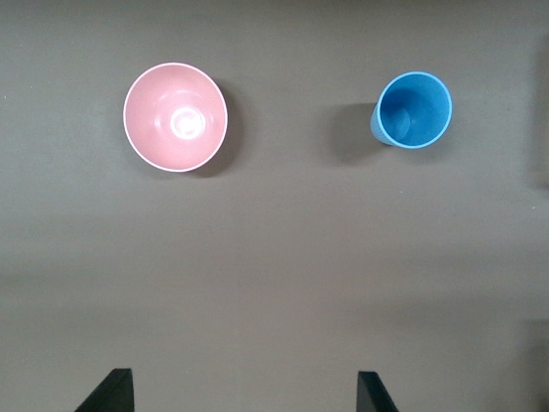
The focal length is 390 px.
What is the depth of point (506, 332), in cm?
56.8
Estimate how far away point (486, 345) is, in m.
0.573
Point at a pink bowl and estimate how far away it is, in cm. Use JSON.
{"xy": [174, 117], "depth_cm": 53.1}
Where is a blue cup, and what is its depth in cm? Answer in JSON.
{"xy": [413, 109], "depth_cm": 50.4}
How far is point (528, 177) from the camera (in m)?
0.531
